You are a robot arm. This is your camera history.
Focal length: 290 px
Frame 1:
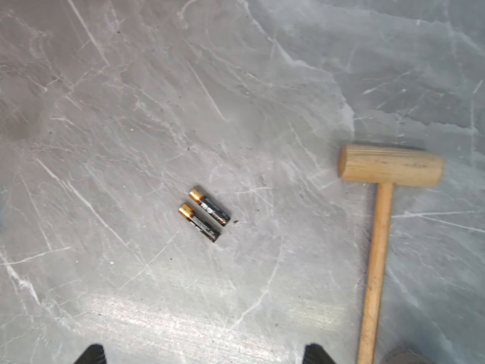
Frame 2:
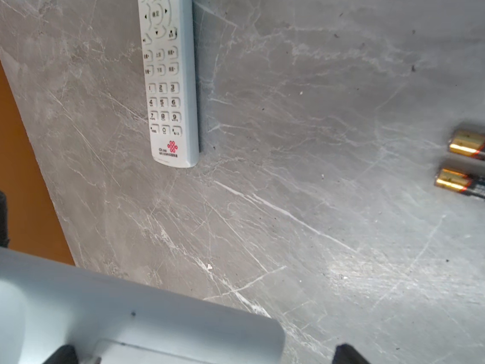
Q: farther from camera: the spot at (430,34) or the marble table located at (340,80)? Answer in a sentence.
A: Looking at the spot at (430,34) and the marble table located at (340,80), the one further back is the marble table located at (340,80).
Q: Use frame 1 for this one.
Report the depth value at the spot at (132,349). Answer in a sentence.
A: The spot at (132,349) lies at roughly 25.9 centimeters from the camera.
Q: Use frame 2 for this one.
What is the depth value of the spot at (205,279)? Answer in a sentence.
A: Relative to the camera, the spot at (205,279) sits at a depth of 30.4 centimeters.
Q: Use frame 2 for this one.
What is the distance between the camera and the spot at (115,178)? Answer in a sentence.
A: Along the camera's viewing axis, the spot at (115,178) is 35.7 centimeters out.
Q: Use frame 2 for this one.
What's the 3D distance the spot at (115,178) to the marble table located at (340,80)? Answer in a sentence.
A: Measured in 3D, the distance from the spot at (115,178) to the marble table located at (340,80) is 29.0 centimeters.
